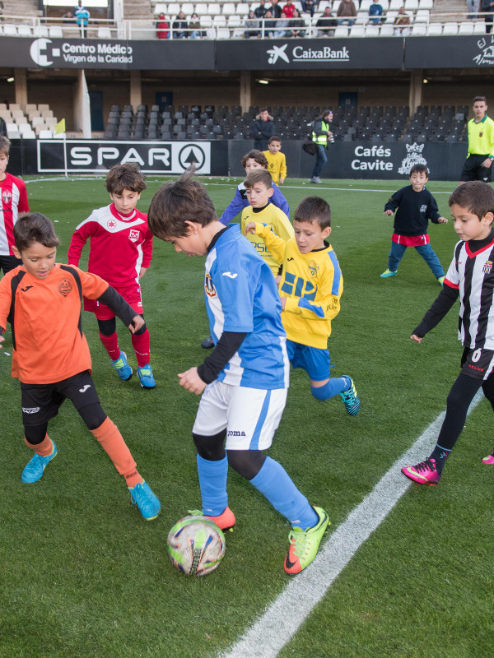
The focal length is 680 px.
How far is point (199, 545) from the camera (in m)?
3.20
